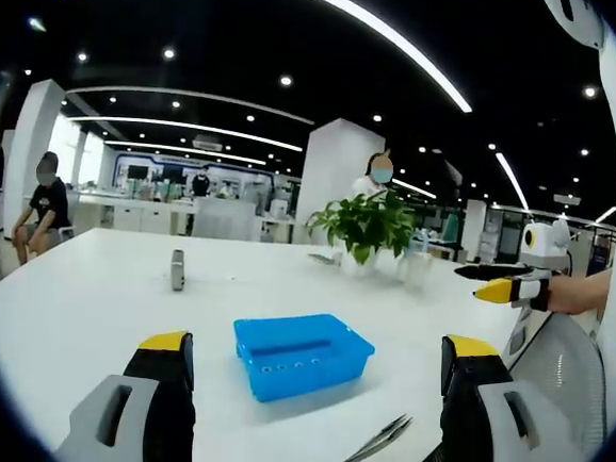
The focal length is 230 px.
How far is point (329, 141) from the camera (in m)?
3.008
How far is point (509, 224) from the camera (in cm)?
399.5
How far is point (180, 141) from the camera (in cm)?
422.1
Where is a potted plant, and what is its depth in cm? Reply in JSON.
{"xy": [372, 223], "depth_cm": 73.3}
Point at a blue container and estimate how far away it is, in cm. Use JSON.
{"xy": [293, 356], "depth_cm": 29.9}
